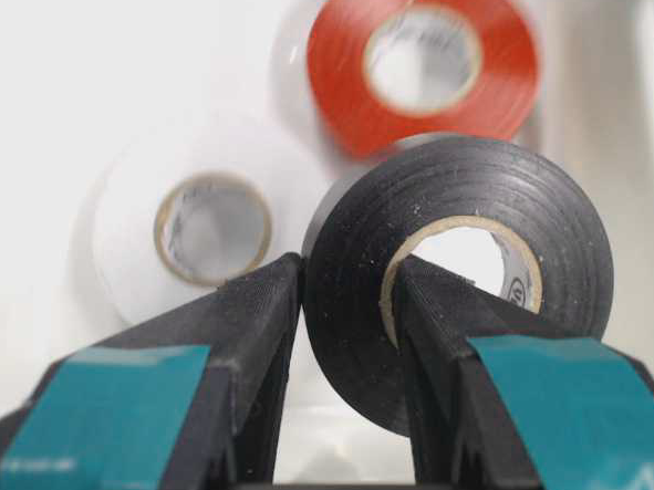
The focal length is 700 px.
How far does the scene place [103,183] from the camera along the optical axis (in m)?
0.238

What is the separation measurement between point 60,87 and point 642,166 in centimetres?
19.1

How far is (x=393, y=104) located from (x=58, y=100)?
11.8cm

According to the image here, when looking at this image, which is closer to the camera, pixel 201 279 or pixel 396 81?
pixel 201 279

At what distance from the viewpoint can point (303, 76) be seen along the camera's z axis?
241mm

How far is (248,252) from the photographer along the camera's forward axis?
0.221 metres

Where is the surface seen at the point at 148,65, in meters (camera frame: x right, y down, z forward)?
(-0.062, -0.063, 0.245)

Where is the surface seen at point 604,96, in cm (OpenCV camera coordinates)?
(8.5, -4.5, 21.5)

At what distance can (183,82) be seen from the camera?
0.799 feet

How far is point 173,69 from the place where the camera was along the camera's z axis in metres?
0.245

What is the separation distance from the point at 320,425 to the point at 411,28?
0.132 meters

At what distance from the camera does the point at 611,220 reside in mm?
212

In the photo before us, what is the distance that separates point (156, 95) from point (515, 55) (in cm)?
12.0

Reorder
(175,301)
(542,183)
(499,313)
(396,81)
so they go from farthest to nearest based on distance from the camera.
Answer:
(396,81) > (175,301) > (542,183) > (499,313)

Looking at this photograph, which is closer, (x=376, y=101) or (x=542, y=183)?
(x=542, y=183)

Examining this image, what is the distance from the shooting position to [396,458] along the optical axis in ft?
0.705

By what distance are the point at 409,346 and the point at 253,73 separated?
14.5 cm

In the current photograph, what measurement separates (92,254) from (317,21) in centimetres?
10.6

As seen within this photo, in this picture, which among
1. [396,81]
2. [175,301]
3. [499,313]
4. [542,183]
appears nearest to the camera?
[499,313]

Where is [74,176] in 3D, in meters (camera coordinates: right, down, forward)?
(-0.086, -0.023, 0.240)

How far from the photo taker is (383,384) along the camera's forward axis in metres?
0.141

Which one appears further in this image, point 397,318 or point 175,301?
point 175,301

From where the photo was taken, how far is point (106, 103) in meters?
0.244
